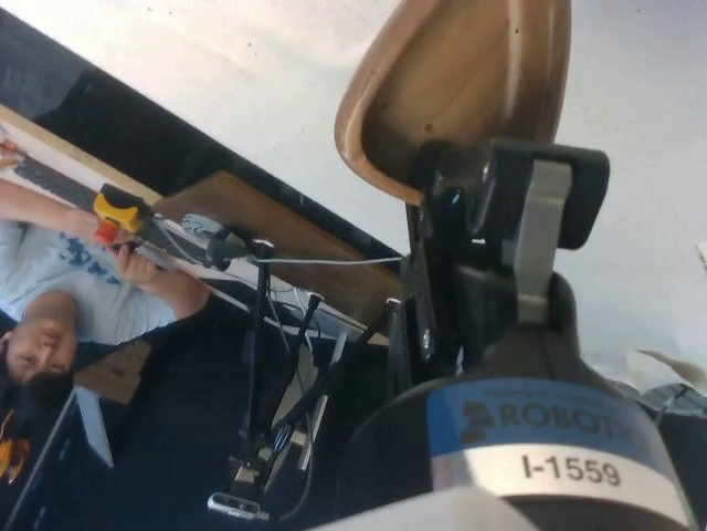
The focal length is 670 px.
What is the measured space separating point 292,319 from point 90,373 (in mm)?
1872

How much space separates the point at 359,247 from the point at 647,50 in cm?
70.2

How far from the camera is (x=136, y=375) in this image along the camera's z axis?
133.02 inches

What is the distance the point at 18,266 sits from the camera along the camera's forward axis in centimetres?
173.9

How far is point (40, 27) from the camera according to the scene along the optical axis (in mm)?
650

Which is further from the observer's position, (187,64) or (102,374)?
(102,374)

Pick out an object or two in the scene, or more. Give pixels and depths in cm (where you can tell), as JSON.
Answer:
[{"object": "cup", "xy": [458, 89]}, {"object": "person", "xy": [67, 288], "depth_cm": 181.6}]

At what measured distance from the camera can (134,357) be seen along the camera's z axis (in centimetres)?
337.5

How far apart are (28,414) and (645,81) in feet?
5.580

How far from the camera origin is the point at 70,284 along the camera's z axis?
1.817 metres

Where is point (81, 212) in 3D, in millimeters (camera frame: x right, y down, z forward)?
(-643, -151, 1583)

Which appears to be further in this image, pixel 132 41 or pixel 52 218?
pixel 52 218

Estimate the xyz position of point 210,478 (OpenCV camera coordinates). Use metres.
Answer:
(-0.609, 0.839, 2.824)

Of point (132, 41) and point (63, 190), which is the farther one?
point (63, 190)

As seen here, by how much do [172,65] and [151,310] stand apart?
4.537 feet

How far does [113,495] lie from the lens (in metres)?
3.261

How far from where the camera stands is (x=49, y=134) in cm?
121.8

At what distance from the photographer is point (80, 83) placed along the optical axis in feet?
6.185
